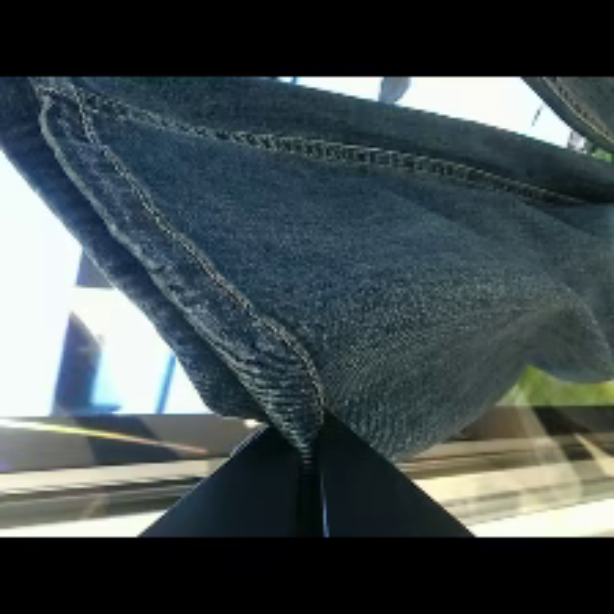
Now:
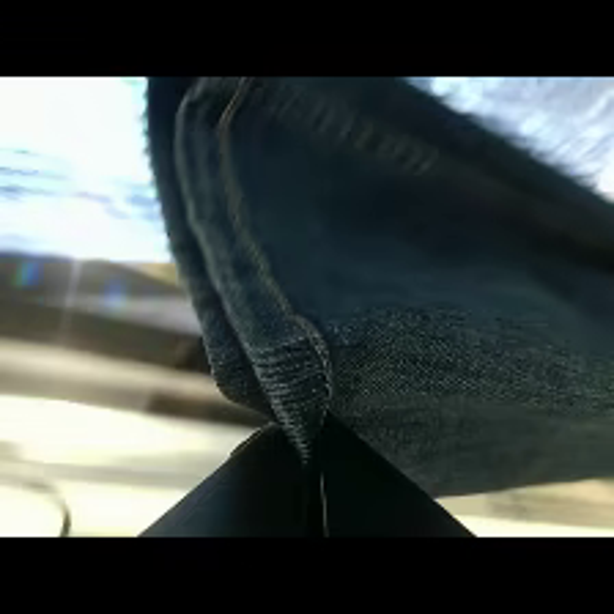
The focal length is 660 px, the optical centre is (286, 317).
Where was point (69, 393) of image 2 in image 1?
out of view
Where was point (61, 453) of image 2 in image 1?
out of view
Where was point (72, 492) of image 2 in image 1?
out of view
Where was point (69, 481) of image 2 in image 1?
out of view
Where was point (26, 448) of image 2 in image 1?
out of view
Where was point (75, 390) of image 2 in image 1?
out of view
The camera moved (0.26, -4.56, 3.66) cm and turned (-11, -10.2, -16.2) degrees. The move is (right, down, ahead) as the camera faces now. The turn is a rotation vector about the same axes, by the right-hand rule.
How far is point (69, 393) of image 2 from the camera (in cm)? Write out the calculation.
Same point in image 1: out of view, so can't triangulate
Depth by eye ≈ 34.1 cm
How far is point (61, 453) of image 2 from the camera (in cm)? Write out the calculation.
Same point in image 1: out of view, so can't triangulate
Depth by eye ≈ 36.8 cm
